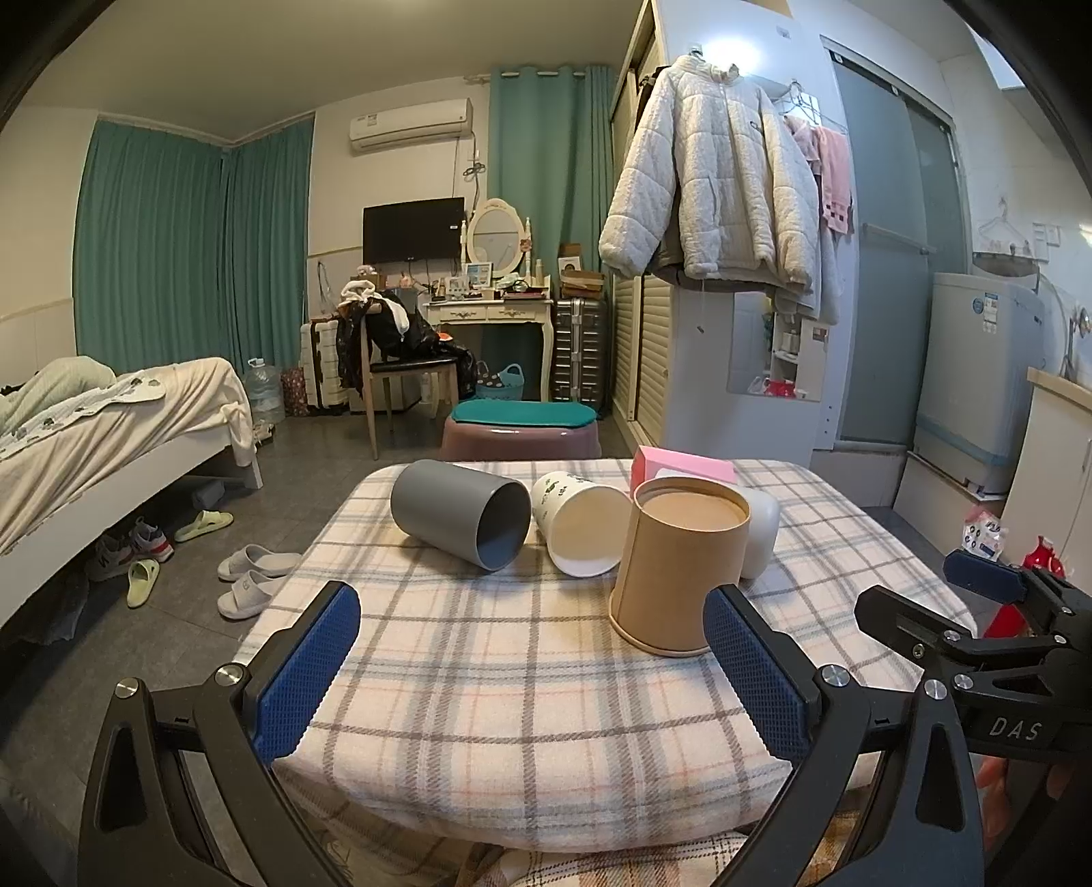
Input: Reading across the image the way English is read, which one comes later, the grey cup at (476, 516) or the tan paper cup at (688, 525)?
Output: The tan paper cup.
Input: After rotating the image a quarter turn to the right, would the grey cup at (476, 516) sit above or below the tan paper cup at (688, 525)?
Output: Above.
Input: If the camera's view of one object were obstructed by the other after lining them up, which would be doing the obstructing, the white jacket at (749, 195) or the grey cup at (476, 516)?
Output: The grey cup.
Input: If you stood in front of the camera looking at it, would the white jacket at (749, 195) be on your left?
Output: Yes.
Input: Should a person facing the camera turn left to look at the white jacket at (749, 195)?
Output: Yes.
